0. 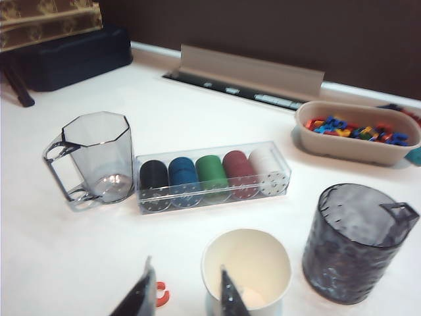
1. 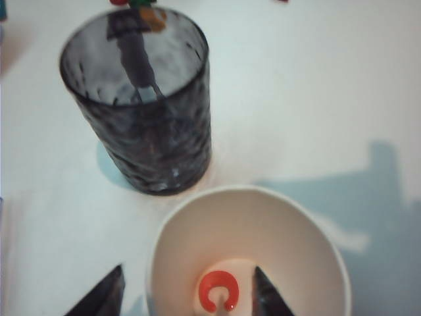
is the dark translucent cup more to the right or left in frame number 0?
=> right
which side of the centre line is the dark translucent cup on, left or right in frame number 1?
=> left
